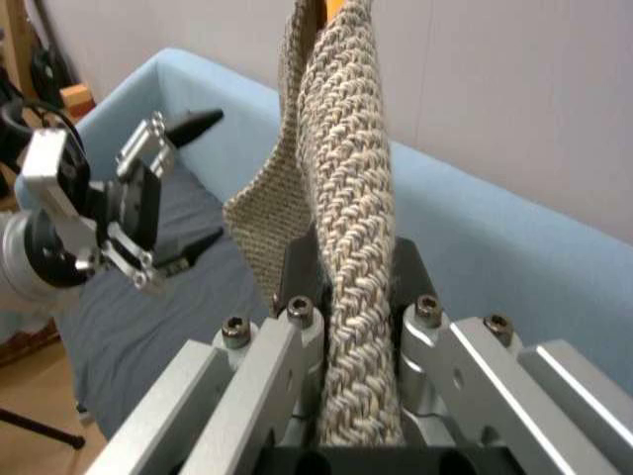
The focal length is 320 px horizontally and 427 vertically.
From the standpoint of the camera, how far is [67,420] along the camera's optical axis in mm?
1562

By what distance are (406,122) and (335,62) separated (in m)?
0.69

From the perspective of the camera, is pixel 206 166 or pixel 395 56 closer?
pixel 395 56

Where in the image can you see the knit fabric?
[351,199]

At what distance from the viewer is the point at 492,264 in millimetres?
597

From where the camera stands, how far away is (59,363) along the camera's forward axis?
1.74m

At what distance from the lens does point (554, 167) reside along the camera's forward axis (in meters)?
0.58

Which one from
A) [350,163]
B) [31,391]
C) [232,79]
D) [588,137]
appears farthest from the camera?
[31,391]

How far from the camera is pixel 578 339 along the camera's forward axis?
0.52 m

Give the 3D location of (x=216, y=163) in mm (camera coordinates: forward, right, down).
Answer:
(1295, -392, -226)

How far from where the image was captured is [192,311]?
0.96m

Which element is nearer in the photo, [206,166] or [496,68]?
[496,68]

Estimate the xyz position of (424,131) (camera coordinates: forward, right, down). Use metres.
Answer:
(0.739, 0.257, -0.185)

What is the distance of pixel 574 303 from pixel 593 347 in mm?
57

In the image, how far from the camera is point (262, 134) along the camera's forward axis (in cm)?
101.5

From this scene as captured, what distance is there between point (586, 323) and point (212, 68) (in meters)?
1.22

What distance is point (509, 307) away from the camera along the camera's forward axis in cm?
59.1

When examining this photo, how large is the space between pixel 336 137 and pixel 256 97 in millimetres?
969
